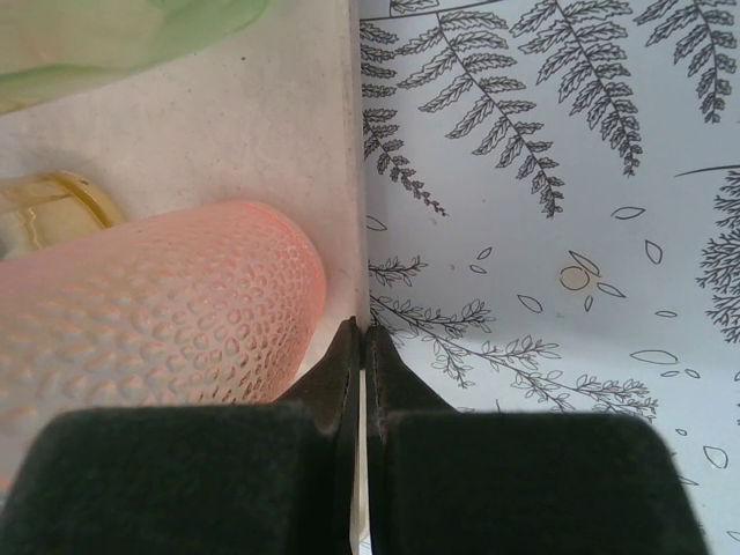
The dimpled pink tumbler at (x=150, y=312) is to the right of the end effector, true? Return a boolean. false
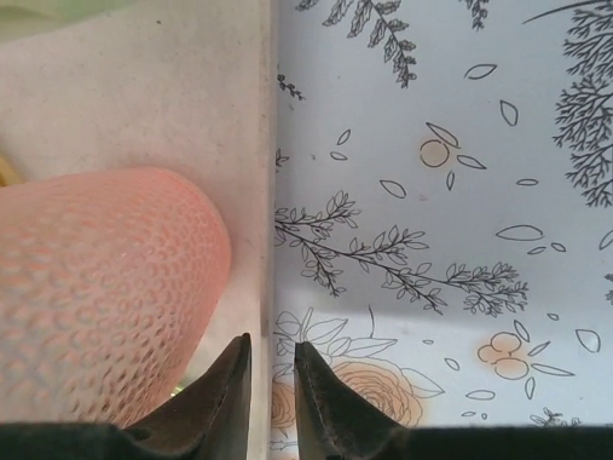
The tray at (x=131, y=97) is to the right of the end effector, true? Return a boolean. false
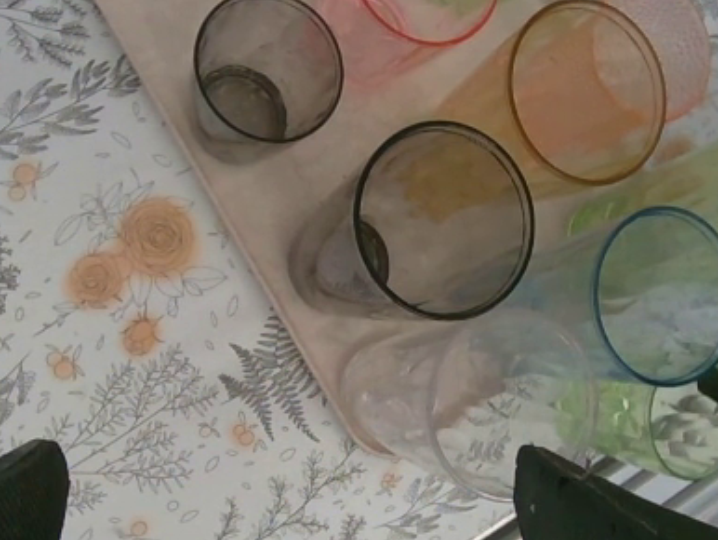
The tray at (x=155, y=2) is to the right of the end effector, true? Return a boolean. false
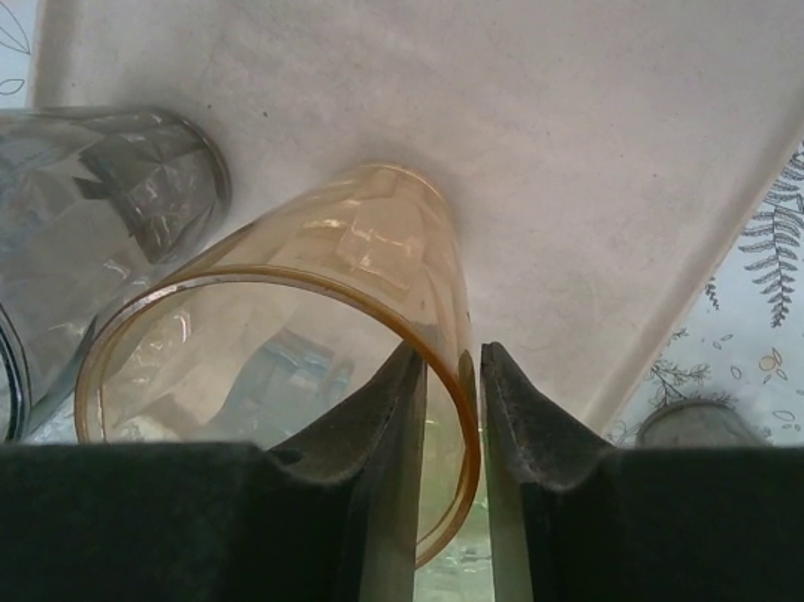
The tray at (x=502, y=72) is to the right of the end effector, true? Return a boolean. true
